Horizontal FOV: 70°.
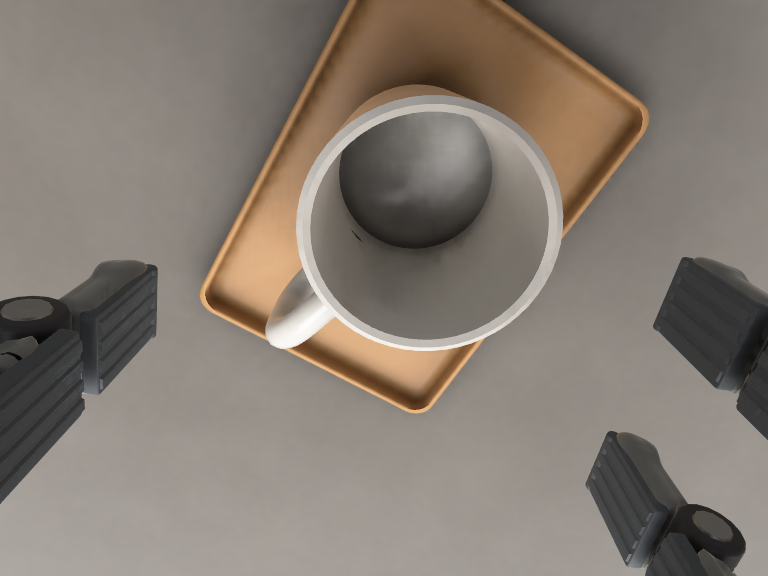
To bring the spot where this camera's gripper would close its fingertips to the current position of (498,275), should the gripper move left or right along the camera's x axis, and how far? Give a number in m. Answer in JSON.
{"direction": "right", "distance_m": 0.035}

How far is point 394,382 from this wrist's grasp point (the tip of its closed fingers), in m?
0.148

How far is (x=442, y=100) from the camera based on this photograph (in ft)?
0.461

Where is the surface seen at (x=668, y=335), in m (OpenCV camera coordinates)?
(0.071, 0.012, 0.136)

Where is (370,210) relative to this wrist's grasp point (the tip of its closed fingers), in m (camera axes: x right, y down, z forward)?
(-0.010, -0.048, 0.088)

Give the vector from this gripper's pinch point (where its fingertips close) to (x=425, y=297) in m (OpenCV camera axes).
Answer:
(0.011, -0.011, 0.050)

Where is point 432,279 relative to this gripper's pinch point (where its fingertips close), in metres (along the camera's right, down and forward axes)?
(0.015, -0.017, 0.064)

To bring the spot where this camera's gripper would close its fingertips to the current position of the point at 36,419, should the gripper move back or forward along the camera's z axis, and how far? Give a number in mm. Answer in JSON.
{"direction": "back", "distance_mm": 50}

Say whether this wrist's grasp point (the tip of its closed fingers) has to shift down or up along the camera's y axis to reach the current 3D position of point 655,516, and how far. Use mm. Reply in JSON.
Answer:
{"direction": "down", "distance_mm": 40}

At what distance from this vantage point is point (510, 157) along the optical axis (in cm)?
18.2

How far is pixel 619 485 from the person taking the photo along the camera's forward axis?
0.145 m

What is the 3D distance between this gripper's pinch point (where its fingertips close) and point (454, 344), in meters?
0.029

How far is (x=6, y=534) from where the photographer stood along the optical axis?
1.116 ft

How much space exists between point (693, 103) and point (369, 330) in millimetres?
180

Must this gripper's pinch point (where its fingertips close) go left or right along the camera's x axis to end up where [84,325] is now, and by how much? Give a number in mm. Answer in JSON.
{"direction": "left", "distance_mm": 66}

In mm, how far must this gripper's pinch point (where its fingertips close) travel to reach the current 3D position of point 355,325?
24

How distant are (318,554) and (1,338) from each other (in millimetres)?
295

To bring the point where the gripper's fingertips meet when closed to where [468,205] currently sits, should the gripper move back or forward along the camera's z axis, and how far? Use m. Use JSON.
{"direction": "forward", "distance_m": 0.087}

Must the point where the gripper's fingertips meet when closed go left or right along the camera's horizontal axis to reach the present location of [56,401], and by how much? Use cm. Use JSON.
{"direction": "left", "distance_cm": 6.5}

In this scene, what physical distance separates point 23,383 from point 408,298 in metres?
0.126
